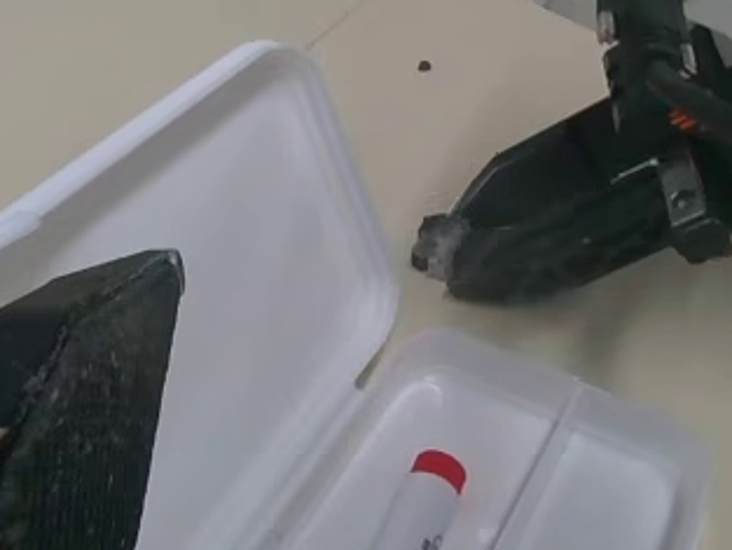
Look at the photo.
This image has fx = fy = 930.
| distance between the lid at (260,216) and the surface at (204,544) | 7 centimeters |
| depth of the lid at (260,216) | 22 centimeters |
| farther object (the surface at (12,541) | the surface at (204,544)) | the surface at (204,544) |
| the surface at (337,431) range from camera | 24 centimeters |
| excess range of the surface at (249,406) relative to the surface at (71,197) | 5 centimeters |
